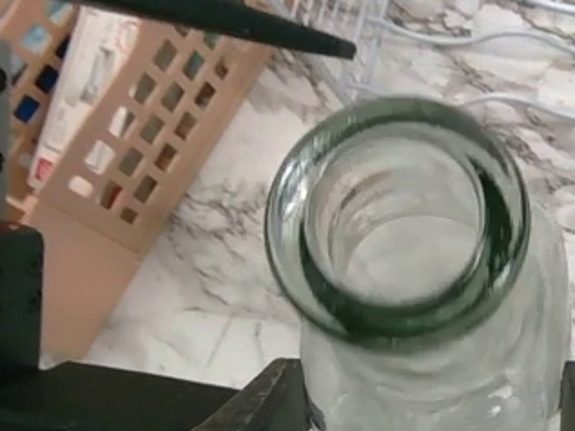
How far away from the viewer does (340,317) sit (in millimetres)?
148

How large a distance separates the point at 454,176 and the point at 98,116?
0.942ft

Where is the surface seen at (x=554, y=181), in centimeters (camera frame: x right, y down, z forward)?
(13.9, -1.8, 39.6)

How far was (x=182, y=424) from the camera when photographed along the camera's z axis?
18.7 cm

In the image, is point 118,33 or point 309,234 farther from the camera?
point 118,33

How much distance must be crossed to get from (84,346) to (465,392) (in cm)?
34.5

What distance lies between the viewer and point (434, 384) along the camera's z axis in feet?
0.504

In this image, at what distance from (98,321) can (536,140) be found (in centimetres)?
26.0

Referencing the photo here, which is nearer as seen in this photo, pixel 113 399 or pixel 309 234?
pixel 309 234

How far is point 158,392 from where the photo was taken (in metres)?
0.206

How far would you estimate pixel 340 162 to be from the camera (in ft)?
0.527

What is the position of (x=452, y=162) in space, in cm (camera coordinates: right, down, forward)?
(3.3, -1.1, 15.6)

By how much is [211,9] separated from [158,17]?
0.033 ft

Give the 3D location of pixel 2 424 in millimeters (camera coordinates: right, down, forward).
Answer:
(-61, 46, 186)

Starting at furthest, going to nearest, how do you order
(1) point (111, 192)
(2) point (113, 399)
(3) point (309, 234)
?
(1) point (111, 192) → (2) point (113, 399) → (3) point (309, 234)

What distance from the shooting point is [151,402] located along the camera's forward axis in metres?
0.199

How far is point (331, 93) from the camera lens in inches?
18.46

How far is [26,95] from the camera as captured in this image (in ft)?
1.589

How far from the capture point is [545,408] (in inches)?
5.72

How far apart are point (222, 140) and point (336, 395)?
1.124 ft

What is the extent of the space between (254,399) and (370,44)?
368 mm

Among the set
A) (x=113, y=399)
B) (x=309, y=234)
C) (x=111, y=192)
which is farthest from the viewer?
(x=111, y=192)

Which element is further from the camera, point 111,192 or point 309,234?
point 111,192
